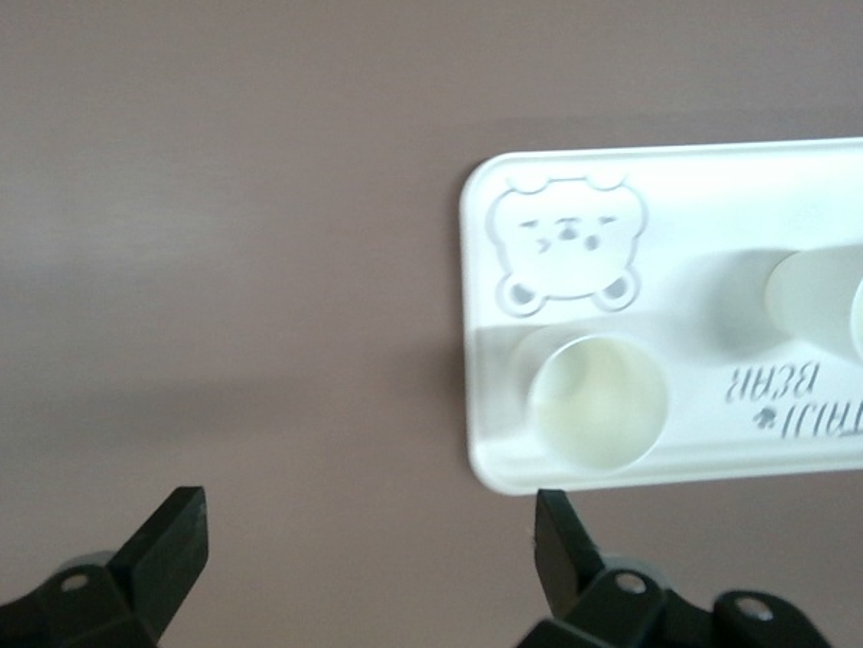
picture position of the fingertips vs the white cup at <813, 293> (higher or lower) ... Lower.
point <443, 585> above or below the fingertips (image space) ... Below.
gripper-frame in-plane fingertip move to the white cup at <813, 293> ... Right by 248 mm and up by 56 mm.
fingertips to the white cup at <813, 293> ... 303 mm.
